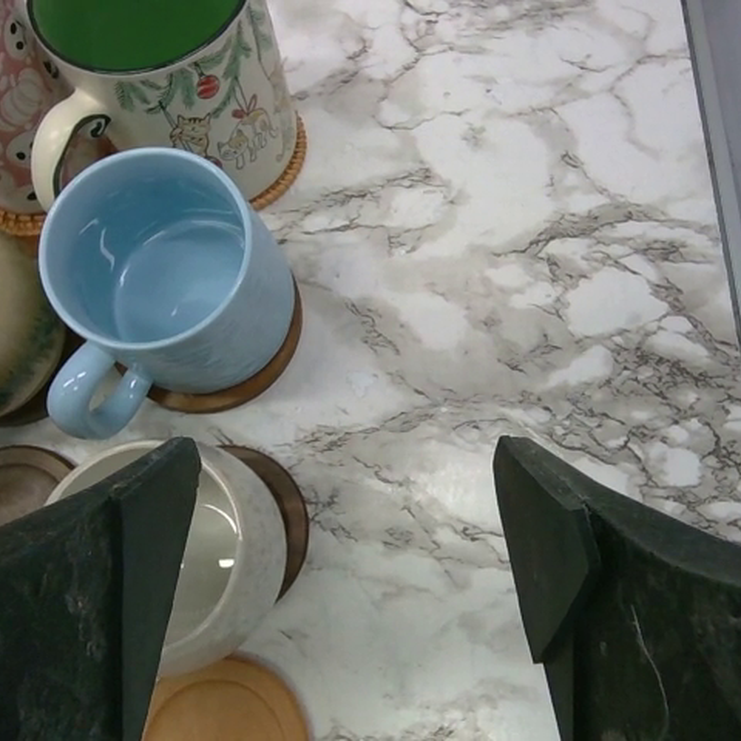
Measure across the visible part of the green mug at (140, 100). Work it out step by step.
Physical size ≈ 11.2 cm
Opposite edges: (59, 103), (288, 96)
Size in the image = √((288 − 59)² + (103 − 96)²) = 229 px
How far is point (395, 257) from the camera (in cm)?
35.5
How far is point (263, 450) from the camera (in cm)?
32.7
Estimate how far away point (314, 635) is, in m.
0.305
